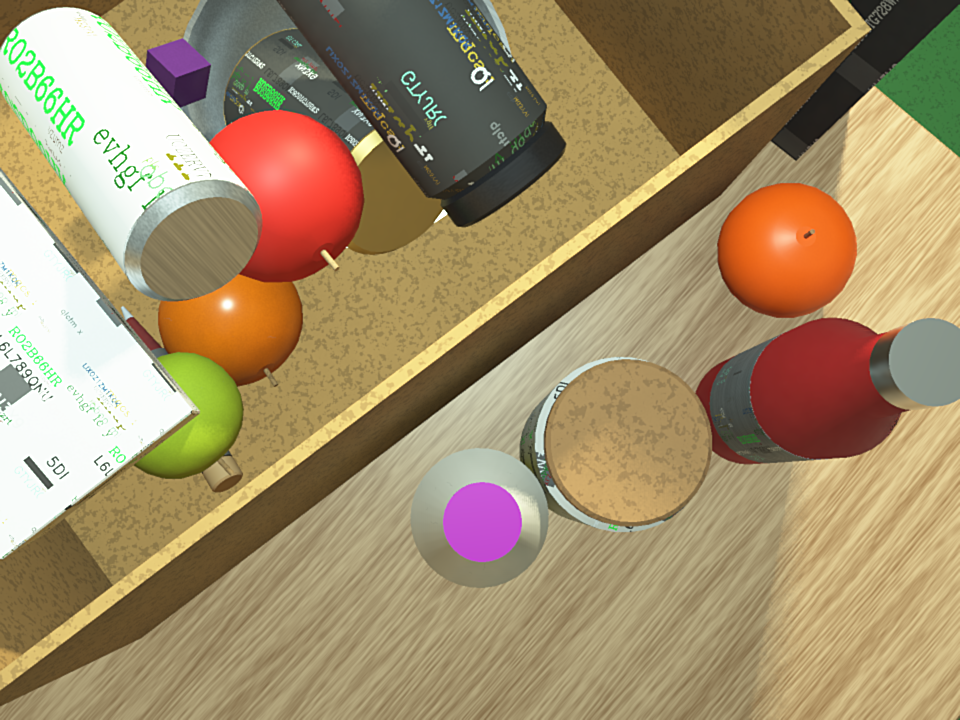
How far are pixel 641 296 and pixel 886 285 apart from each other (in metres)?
0.139

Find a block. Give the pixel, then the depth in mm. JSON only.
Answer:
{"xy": [179, 71], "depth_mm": 513}

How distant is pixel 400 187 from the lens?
498 millimetres

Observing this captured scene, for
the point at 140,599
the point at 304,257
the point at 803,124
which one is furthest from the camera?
the point at 803,124

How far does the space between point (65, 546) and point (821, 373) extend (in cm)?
37.9

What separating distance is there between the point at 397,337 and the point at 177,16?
0.733ft

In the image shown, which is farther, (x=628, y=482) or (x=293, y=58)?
(x=293, y=58)

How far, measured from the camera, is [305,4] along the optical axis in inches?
16.46

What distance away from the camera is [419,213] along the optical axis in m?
0.517

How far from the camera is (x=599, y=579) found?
57.2 cm

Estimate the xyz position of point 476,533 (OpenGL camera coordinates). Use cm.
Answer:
(-0.1, -6.6, -40.0)

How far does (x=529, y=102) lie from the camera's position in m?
0.437

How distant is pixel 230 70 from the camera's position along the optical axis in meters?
0.577

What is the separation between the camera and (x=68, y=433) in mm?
382

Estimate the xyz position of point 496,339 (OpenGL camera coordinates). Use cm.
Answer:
(0.7, 0.9, -44.6)

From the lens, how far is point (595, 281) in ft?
1.744

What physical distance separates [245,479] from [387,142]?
0.716 ft

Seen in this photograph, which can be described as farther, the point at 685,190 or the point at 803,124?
the point at 803,124
